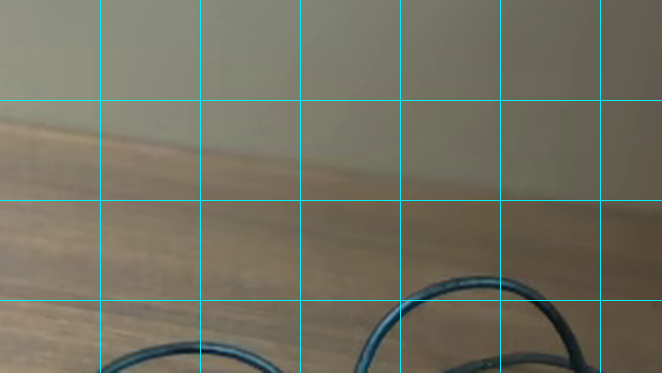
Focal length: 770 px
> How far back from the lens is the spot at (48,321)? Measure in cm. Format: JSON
{"value_cm": 39.1}
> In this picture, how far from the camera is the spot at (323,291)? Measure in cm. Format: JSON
{"value_cm": 48.0}
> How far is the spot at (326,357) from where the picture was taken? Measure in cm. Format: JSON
{"value_cm": 42.2}
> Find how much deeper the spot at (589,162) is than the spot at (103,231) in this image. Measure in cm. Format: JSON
{"value_cm": 19.4}
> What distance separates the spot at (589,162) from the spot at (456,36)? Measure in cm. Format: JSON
{"value_cm": 16.1}
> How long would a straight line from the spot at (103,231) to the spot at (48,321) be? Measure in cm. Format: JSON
{"value_cm": 10.1}
